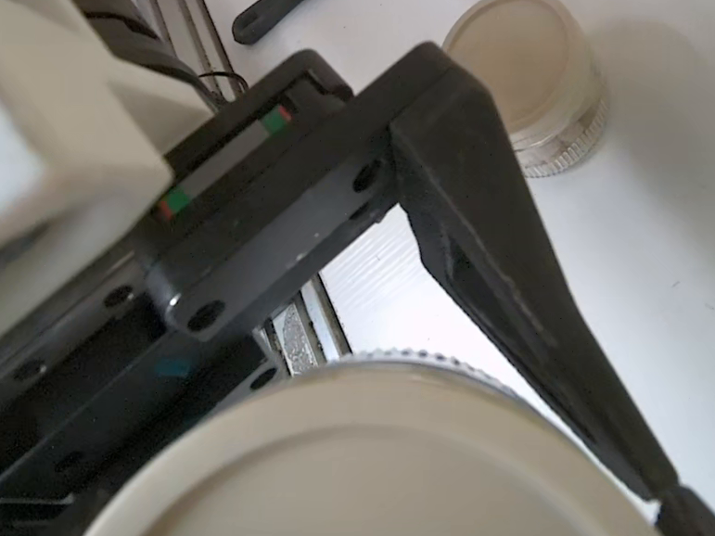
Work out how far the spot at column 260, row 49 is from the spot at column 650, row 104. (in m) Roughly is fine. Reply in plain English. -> Straight-line distance, the spot at column 260, row 49 to the spot at column 650, row 104: 0.32 m.
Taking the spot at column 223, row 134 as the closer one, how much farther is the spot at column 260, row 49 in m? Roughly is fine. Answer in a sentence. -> The range offset of the spot at column 260, row 49 beyond the spot at column 223, row 134 is 0.39 m.
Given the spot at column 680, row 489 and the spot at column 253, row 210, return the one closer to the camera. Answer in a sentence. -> Between the spot at column 680, row 489 and the spot at column 253, row 210, the one that comes first in depth is the spot at column 680, row 489.
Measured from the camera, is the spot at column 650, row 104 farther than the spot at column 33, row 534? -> yes
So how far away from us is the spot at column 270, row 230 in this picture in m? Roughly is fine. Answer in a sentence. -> The spot at column 270, row 230 lies at roughly 0.12 m from the camera.
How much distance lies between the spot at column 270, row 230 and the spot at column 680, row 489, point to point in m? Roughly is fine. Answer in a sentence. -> The vector from the spot at column 270, row 230 to the spot at column 680, row 489 has a length of 0.08 m.
